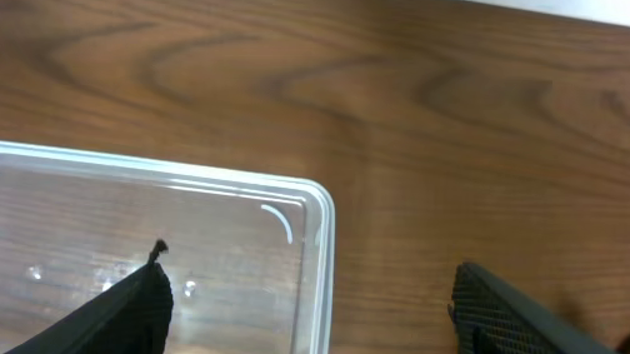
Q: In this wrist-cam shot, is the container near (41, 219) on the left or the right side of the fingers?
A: left
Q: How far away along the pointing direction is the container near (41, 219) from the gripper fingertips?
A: 19.7 cm
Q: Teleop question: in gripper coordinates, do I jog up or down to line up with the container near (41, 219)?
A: down
